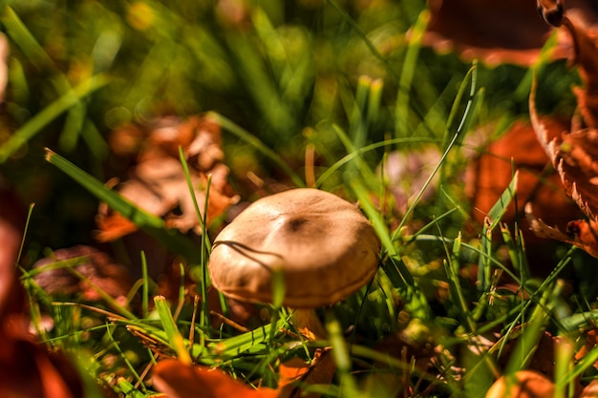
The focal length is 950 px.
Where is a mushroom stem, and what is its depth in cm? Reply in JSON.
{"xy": [309, 324], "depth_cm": 22.6}
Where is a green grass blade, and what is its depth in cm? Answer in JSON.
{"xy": [128, 208], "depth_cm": 24.8}
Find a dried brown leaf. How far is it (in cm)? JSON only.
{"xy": [170, 177], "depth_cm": 29.1}
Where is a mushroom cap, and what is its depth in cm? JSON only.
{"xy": [296, 249], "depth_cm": 20.4}
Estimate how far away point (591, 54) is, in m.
0.24
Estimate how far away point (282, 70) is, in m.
0.32
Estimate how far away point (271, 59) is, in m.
0.33
